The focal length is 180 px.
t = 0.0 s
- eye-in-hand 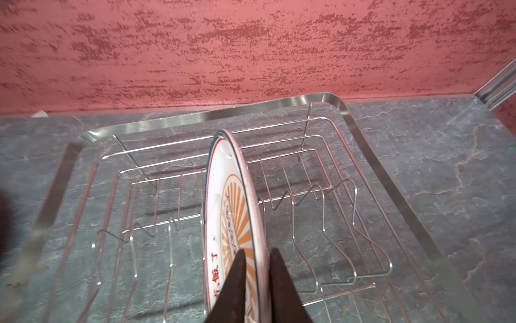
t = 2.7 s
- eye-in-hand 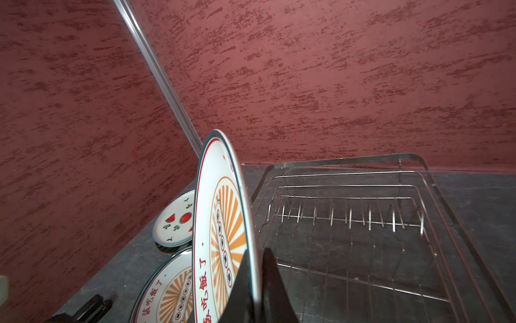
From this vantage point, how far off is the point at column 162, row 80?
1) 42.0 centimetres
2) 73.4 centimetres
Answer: 2
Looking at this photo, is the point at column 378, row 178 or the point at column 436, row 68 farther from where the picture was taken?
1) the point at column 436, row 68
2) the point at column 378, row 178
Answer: 2
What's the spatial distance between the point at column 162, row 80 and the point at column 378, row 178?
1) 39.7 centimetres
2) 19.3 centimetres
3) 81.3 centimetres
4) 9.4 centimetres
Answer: 3
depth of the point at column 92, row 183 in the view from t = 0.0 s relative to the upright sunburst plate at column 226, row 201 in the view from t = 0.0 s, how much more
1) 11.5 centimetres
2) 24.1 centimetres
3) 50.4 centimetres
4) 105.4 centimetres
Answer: 1
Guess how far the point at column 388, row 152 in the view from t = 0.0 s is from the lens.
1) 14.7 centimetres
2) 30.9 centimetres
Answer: 2
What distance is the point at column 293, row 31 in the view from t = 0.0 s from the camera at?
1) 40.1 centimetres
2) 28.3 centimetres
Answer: 2
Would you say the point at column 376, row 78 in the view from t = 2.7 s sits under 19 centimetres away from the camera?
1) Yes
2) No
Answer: 2
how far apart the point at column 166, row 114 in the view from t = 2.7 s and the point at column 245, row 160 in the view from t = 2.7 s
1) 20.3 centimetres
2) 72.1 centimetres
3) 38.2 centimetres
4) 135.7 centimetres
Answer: 3
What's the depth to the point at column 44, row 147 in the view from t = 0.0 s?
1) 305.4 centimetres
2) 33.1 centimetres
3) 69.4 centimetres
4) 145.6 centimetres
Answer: 2
